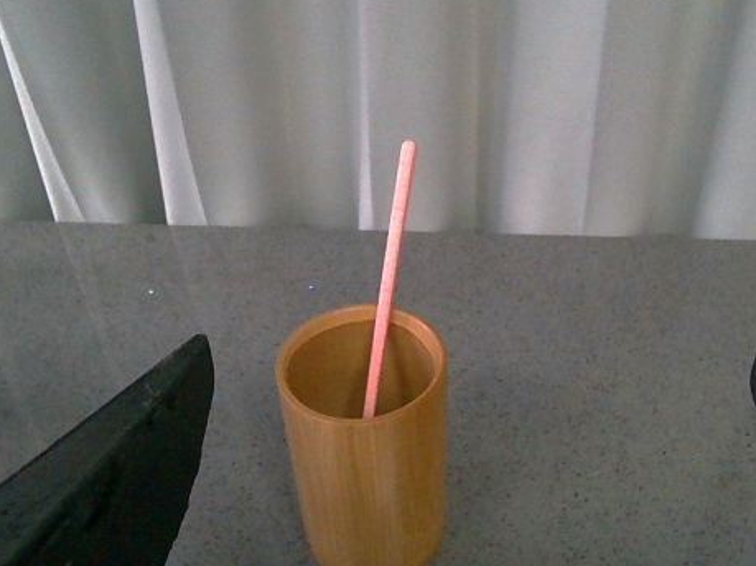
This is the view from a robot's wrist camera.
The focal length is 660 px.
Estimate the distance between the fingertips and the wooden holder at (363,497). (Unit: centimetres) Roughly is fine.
Approximately 24 cm.
